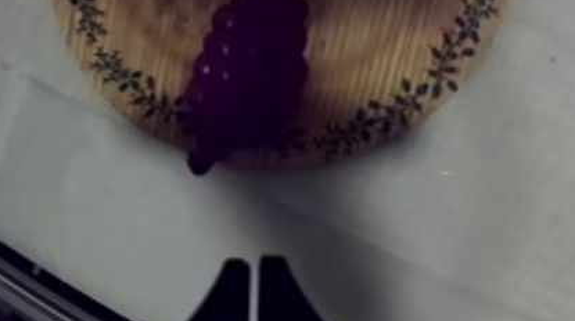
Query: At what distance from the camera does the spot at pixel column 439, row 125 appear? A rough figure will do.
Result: 13 inches
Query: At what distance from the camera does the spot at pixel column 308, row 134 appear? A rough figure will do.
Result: 13 inches
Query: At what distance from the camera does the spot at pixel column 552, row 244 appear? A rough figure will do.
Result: 13 inches
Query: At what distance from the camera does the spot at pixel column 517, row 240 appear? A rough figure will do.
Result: 13 inches
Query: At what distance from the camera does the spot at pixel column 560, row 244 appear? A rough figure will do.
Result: 13 inches
